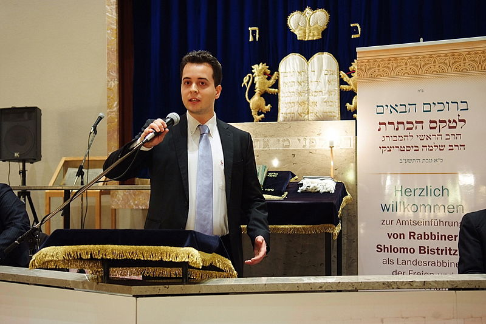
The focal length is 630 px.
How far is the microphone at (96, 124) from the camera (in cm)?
536.0
